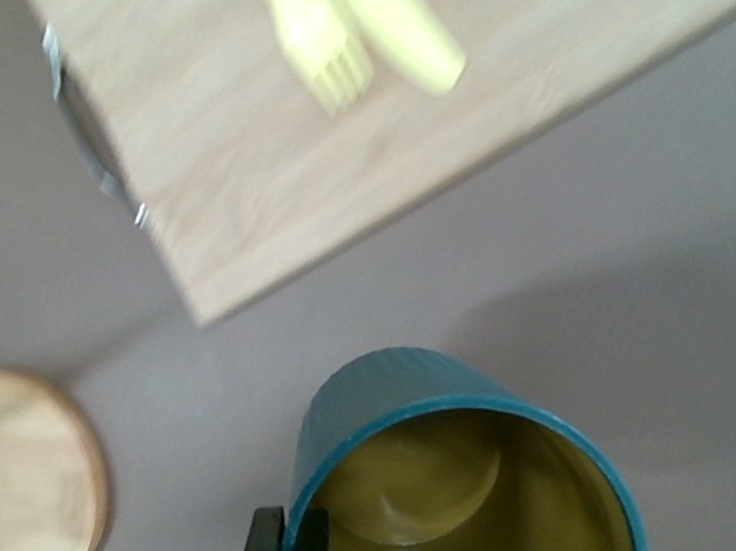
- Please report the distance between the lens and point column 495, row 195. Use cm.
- 28.1 centimeters
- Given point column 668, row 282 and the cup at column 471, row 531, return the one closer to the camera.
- The cup at column 471, row 531
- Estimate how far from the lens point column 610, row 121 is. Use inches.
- 10.6 inches
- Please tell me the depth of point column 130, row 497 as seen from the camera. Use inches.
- 13.6 inches
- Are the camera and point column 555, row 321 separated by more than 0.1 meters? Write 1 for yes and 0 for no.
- 1
